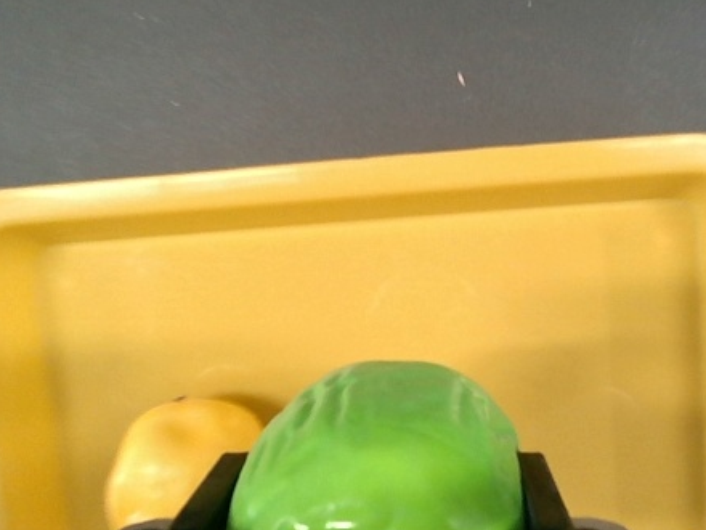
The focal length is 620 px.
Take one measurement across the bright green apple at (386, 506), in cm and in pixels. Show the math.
Real span ~ 5.8 cm
Edge pixels: (230, 506), (522, 506)
Span in the image = 522 - 230 = 292 px
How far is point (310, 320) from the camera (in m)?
0.26
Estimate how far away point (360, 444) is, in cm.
12.1
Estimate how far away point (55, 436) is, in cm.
27.0
